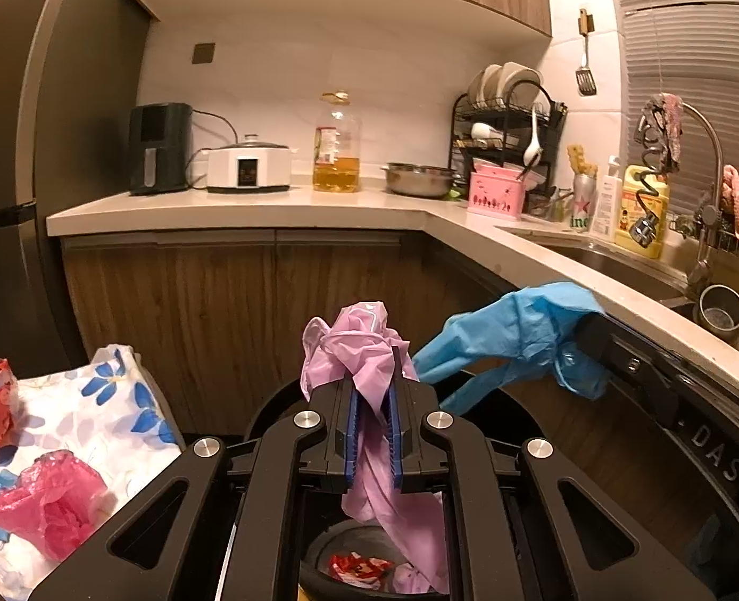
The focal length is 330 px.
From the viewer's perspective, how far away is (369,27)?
37.67 inches

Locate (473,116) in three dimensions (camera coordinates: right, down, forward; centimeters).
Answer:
(40.9, -71.4, 107.2)

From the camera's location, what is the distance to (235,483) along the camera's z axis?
0.067 m

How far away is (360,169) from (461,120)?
1.565 feet

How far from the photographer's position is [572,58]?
0.729 m

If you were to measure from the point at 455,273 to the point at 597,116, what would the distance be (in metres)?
0.755

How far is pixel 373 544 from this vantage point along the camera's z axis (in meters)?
0.369

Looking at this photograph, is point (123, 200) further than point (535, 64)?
No

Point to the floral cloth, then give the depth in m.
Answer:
[112, 419], 0.261 m

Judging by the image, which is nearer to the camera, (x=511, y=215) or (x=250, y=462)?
(x=250, y=462)

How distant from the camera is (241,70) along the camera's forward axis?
3.040 ft

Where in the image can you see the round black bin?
(378, 600)

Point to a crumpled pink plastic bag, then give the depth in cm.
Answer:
(362, 350), 10.1 cm

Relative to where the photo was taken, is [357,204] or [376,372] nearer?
[376,372]

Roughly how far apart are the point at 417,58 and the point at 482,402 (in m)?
1.343

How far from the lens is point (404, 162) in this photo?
1.233 m

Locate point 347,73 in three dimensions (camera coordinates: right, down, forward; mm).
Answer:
(-88, -874, 1032)

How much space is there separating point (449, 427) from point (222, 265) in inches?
28.13

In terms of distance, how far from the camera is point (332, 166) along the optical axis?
3.146 feet

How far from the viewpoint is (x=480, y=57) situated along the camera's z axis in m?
1.090
